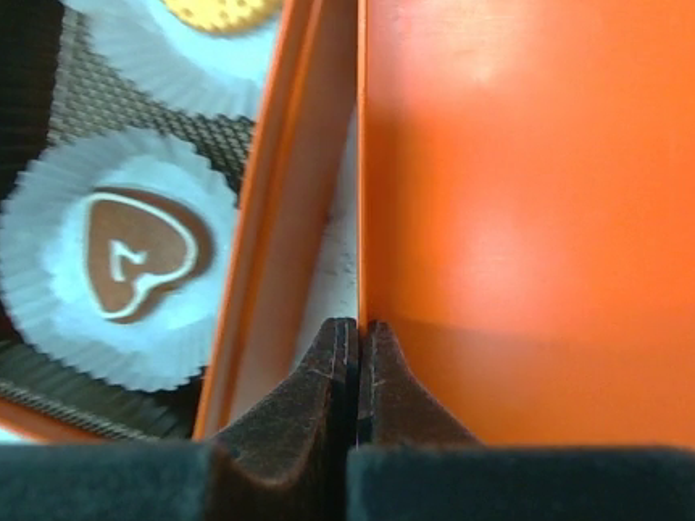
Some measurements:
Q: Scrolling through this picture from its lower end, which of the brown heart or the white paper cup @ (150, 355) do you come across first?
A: The white paper cup
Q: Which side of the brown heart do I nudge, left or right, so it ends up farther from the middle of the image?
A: Right
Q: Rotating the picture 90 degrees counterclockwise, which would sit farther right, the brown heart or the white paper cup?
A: The white paper cup
